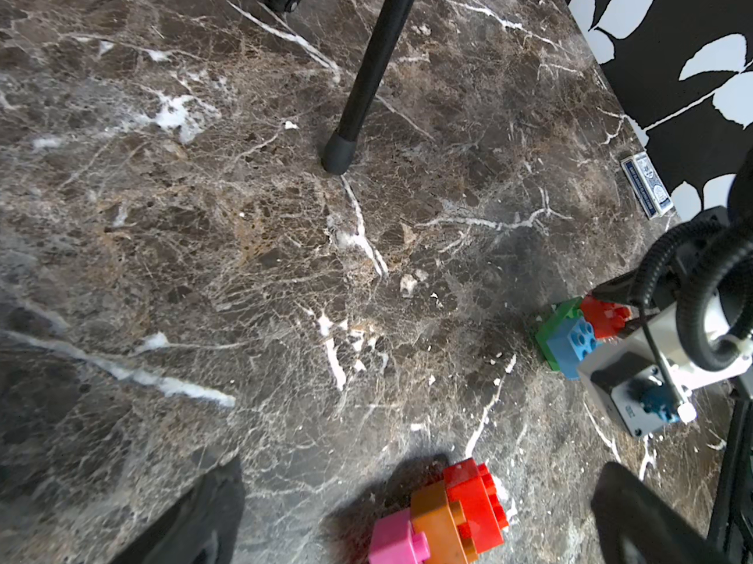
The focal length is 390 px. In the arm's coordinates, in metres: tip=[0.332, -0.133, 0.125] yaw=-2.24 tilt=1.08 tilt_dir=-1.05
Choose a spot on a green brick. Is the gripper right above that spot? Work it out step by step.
Green brick: pixel (550, 330)
Where the gripper would land: (270, 482)
Gap right in the image ≈ 0.208 m
Gap up in the image ≈ 0.102 m
Image right, in the arm's axes = (cos(yaw), sin(yaw)) = (cos(-2.24), sin(-2.24)) = (-0.620, -0.784)
Image up, in the arm's axes = (-sin(yaw), cos(yaw)) = (0.784, -0.620)
Move = gap right × image right + gap up × image up = 0.208 × (-0.620, -0.784) + 0.102 × (0.784, -0.620) = (-0.049, -0.226) m
New position = tip + move = (0.332, -0.133) + (-0.049, -0.226) = (0.283, -0.359) m
Distance to move = √((-0.049)² + (-0.226)²) = 0.231 m
Lined up (within 0.02 m)? 0.231 ≥ 0.02, so no
